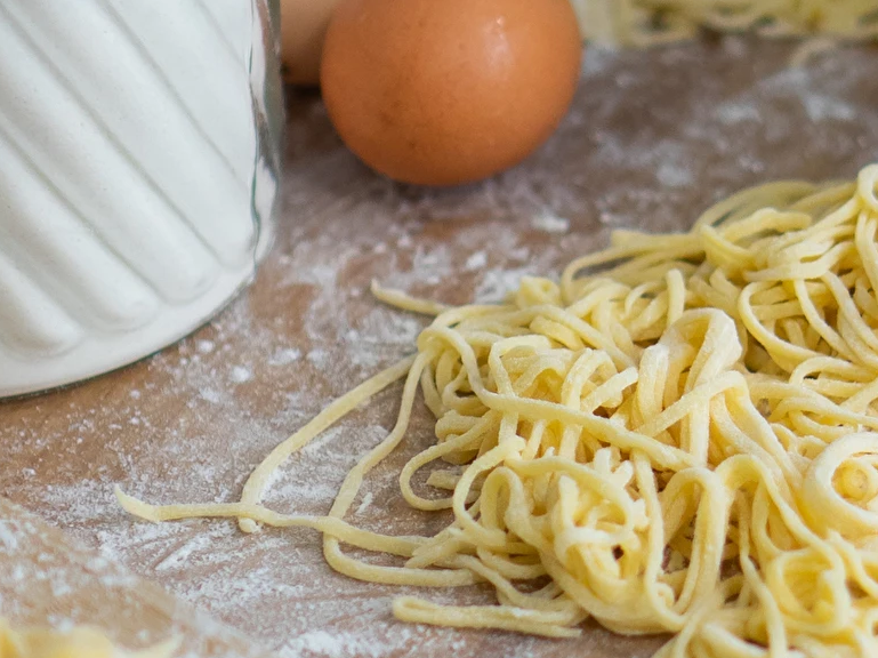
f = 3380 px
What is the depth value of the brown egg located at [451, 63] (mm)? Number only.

657

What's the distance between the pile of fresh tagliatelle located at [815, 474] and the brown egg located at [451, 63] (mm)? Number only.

121

